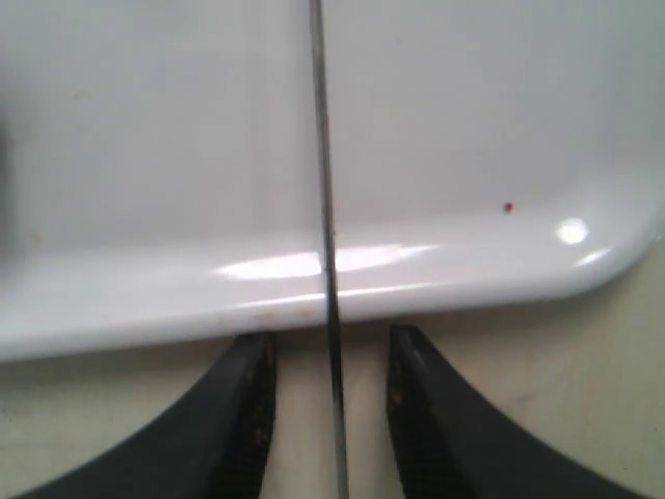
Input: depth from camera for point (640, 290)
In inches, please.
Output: 5.2 in.
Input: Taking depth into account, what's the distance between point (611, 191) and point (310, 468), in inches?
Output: 4.0 in.
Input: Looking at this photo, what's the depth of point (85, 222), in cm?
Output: 11.0 cm.
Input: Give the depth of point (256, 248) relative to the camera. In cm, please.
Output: 11.5 cm.
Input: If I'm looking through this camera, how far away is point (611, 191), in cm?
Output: 12.1 cm.
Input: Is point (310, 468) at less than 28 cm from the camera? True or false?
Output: True.
